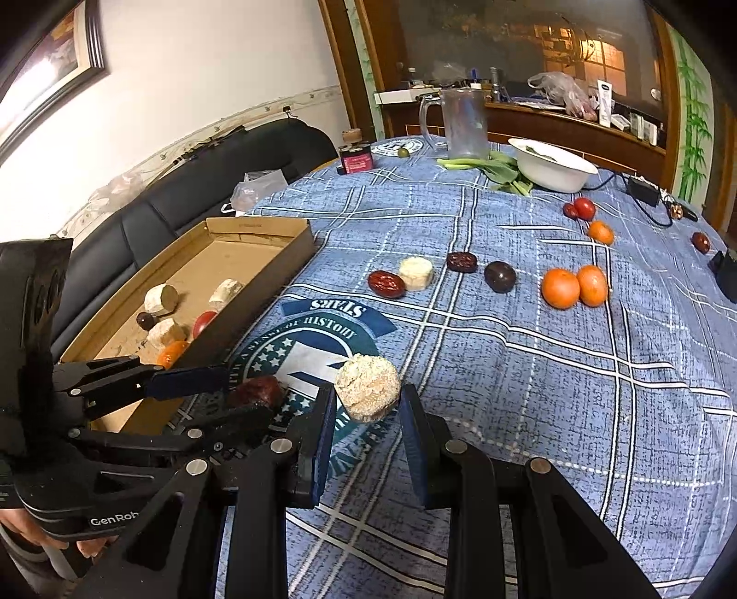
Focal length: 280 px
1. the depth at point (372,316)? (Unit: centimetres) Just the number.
22.0
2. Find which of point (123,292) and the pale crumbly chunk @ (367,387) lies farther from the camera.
point (123,292)
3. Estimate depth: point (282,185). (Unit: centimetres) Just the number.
81.8
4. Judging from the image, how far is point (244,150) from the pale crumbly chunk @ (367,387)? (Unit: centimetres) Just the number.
129.3
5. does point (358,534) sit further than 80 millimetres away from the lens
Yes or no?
Yes.
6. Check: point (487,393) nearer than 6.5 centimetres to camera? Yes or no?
No.
